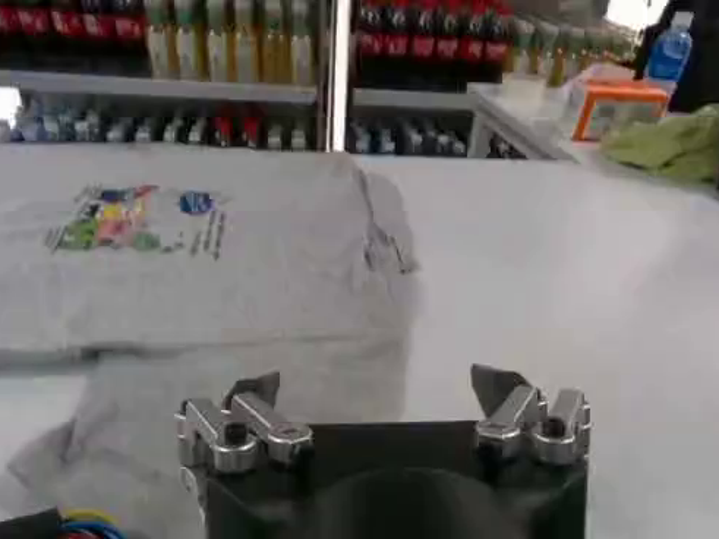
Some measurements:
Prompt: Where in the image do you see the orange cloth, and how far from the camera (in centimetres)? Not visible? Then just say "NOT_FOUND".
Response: NOT_FOUND

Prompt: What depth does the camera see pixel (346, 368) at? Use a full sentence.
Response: From where the picture was taken, pixel (346, 368) is about 31.3 centimetres away.

